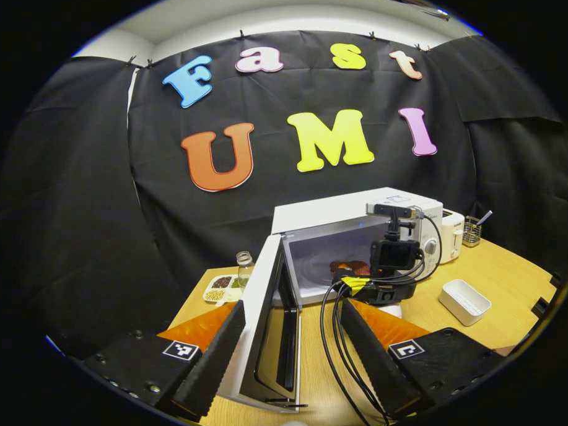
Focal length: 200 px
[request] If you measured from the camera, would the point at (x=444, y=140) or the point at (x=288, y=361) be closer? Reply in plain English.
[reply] Of the point at (x=444, y=140) and the point at (x=288, y=361), the camera is closer to the point at (x=288, y=361).
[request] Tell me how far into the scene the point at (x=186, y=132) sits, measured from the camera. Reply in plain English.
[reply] The point at (x=186, y=132) appears at a camera distance of 27.3 inches.
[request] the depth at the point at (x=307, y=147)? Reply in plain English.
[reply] In camera coordinates, the point at (x=307, y=147) has a depth of 30.1 inches.
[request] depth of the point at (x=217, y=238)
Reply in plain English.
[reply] Relative to the camera, the point at (x=217, y=238) sits at a depth of 30.5 inches.
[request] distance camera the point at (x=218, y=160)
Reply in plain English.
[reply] In camera coordinates, the point at (x=218, y=160) has a depth of 28.9 inches.
